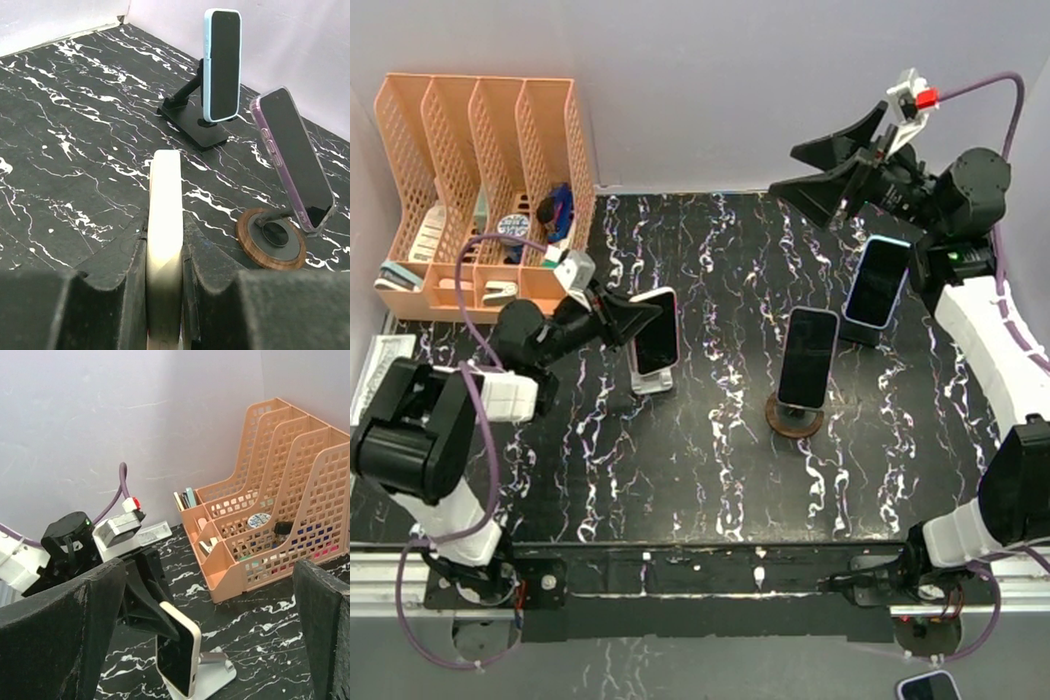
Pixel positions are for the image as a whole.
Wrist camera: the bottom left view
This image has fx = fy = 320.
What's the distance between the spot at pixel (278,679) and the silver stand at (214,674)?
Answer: About 10.7 centimetres.
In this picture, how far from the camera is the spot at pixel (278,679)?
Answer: Approximately 49.6 centimetres.
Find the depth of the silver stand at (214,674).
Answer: Depth: 52.6 centimetres.
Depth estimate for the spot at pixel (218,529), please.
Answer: Maybe 75.5 centimetres.
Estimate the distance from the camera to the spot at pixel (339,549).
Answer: Depth: 65.8 centimetres.
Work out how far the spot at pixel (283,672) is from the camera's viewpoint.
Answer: Depth: 50.2 centimetres.
